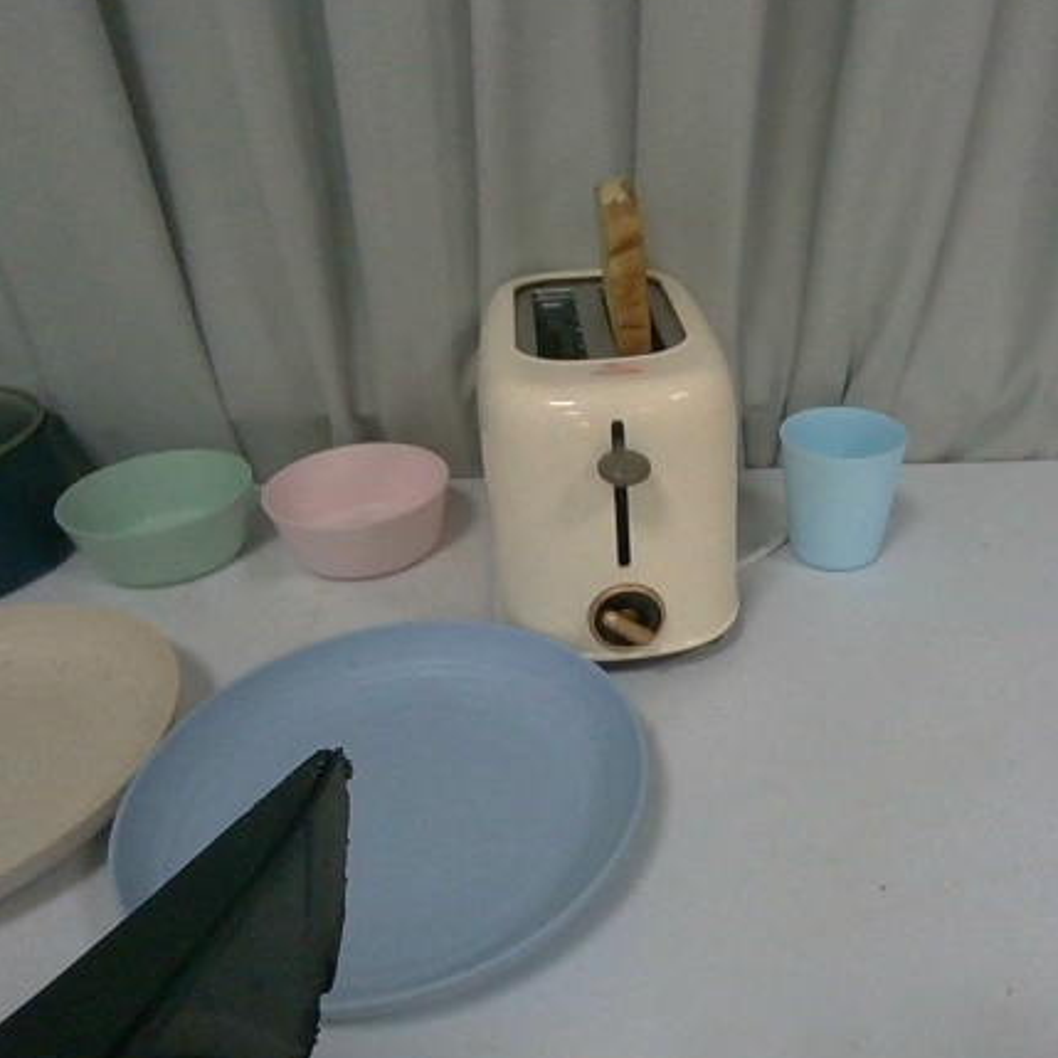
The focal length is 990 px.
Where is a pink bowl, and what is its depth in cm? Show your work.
Location: (378, 492)
Edge pixels: (267, 511), (442, 511)
Apparent size = 442 - 267 = 175 px
Physical size: about 11.1 cm
Depth = focal length * physical size / apparent size = 990 * 11.1 / 175 = 62.8 cm
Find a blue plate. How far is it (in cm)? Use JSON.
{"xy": [494, 746], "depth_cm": 47.9}
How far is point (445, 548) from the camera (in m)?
0.66
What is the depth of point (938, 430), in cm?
71.1
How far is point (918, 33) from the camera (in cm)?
55.5
